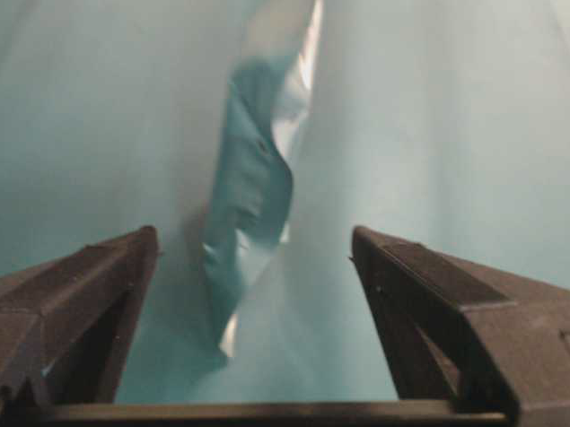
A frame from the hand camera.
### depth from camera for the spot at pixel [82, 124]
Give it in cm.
24.3 centimeters

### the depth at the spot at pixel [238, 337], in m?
0.220 meters

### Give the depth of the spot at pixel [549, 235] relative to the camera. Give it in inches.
9.9 inches

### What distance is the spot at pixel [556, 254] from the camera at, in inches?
9.7 inches

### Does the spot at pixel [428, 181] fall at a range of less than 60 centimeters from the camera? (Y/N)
Y

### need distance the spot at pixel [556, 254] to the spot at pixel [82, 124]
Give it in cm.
21.1 centimeters

